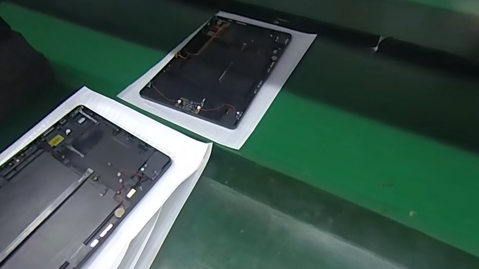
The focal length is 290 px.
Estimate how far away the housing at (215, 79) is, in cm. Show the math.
Edges: (139, 92), (290, 35)
True size ~ 25.5 cm
Size in pixels = sqrt((290 - 139)**2 + (92 - 35)**2) = 161 px
Depth = focal length * true size / size in pixels = 290 * 25.5 / 161 = 45.9 cm
